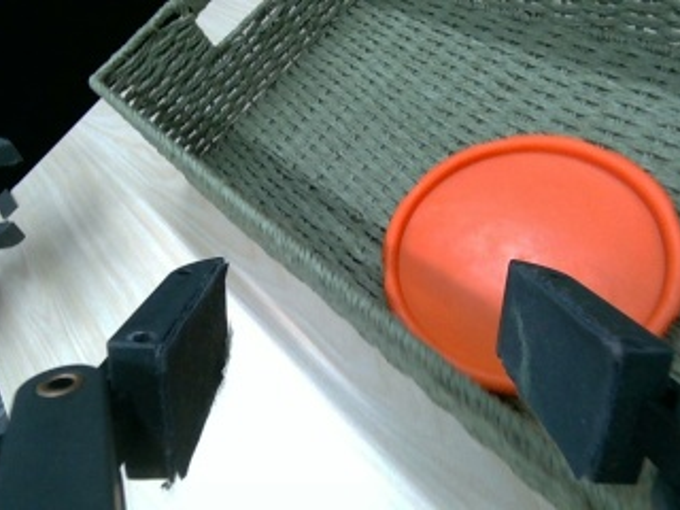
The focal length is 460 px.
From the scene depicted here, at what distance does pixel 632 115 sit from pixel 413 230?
0.486 feet

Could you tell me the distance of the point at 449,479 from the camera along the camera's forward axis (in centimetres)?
23.7

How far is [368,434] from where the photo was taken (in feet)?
0.86

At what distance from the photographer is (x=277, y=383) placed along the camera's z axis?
11.63 inches

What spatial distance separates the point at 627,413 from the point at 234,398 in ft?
0.88

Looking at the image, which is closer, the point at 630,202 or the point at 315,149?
the point at 630,202

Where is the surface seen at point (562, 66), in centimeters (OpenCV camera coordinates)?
(14.9, -12.7, 31.7)

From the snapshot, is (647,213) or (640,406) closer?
(640,406)

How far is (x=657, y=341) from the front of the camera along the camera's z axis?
0.07 meters

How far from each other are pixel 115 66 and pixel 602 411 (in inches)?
14.03

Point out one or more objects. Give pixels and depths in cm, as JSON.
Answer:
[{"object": "olive woven basket", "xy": [315, 128], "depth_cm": 37.7}, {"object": "round orange disc", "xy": [528, 232], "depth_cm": 25.5}]

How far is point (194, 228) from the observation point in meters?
0.39

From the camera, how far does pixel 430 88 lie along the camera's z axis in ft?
1.16

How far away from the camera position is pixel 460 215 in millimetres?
274

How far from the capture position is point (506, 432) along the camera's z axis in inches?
5.26

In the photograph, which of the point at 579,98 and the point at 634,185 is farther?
the point at 579,98

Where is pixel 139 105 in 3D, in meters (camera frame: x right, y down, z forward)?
(-0.154, -0.115, 0.345)

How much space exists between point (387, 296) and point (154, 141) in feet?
0.53
